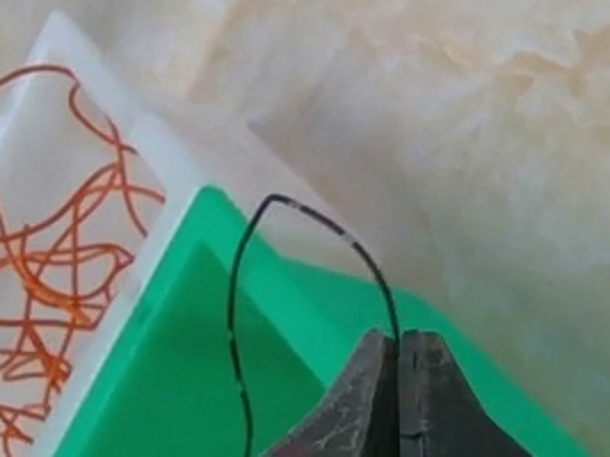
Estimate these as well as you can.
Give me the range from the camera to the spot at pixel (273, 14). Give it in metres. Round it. about 0.38 m
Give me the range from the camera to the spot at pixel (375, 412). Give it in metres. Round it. about 0.11 m
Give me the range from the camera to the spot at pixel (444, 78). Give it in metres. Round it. about 0.30 m
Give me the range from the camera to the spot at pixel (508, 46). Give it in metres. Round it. about 0.28 m
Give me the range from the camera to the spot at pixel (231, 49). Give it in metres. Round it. about 0.39 m
